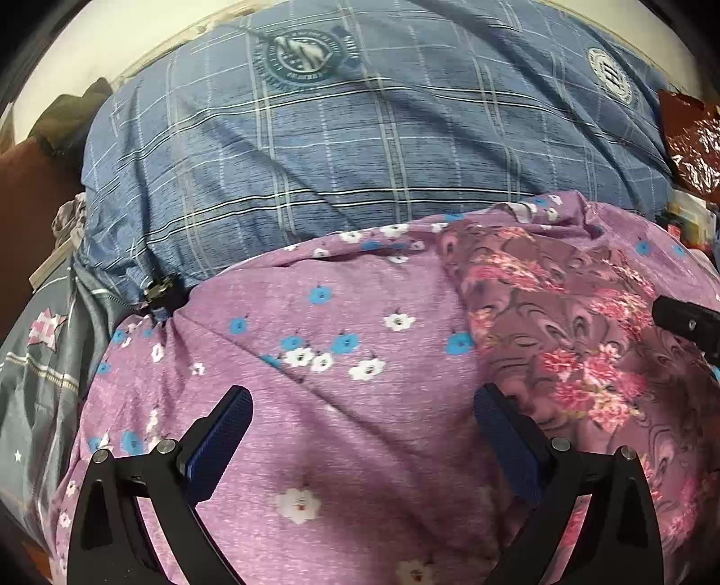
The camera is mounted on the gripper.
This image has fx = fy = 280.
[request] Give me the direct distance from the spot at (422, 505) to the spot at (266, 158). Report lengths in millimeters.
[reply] 349 millimeters.
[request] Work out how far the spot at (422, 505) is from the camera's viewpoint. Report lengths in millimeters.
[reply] 111 millimeters.
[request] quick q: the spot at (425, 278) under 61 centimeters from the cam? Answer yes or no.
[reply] Yes.
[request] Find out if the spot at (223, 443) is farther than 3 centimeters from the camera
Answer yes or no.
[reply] Yes.
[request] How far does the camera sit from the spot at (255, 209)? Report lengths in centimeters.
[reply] 30.3 centimeters.
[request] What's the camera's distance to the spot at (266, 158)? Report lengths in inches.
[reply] 10.9 inches.
